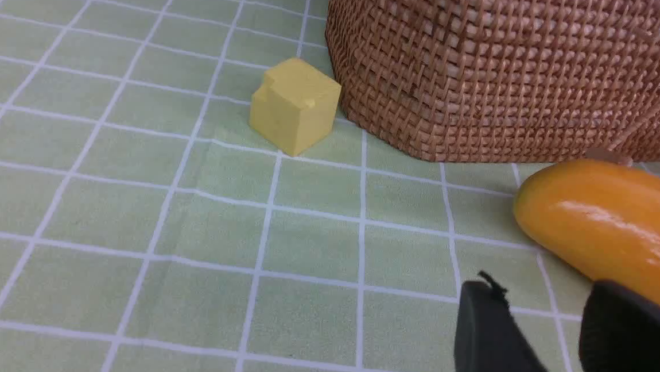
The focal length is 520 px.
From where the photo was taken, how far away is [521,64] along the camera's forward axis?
26.6cm

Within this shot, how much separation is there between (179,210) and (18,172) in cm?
7.7

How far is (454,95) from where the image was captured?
0.275 m

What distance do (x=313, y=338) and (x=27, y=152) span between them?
6.61 inches

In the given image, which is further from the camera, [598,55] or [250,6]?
[250,6]

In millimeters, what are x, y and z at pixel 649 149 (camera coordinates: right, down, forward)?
(211, -24, 339)

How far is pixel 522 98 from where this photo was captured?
0.282 metres

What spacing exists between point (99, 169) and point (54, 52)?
10.3cm

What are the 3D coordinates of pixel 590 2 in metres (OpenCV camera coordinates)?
(0.125, -0.088, 0.248)

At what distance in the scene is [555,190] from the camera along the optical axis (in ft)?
0.826

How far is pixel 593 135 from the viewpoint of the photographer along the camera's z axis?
31.6cm

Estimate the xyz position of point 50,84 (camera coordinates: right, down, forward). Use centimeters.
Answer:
(-15.6, -5.7, 29.5)

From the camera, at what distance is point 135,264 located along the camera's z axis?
22.8cm

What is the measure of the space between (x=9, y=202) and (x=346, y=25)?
20.3cm

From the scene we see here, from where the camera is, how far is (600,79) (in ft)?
0.934

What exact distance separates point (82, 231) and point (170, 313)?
5.8 cm

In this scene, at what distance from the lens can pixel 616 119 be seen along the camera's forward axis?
0.309 m

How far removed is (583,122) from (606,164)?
2.15 inches

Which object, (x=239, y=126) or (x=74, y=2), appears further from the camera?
(x=74, y=2)

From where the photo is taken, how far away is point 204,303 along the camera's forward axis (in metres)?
0.222

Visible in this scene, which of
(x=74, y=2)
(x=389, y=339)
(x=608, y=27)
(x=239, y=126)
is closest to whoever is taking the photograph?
(x=389, y=339)

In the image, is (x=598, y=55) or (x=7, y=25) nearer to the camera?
(x=598, y=55)

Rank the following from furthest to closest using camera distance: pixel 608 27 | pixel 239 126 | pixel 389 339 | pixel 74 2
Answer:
pixel 74 2 > pixel 239 126 > pixel 608 27 > pixel 389 339
